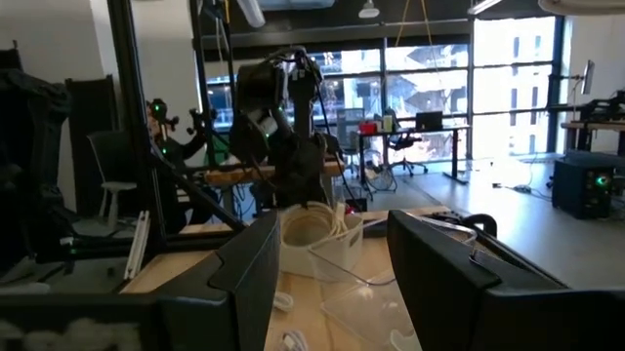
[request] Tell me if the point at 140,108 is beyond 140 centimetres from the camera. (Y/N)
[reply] N
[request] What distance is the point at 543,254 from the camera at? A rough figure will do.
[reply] 226 centimetres
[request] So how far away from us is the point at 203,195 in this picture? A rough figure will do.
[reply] 74 centimetres
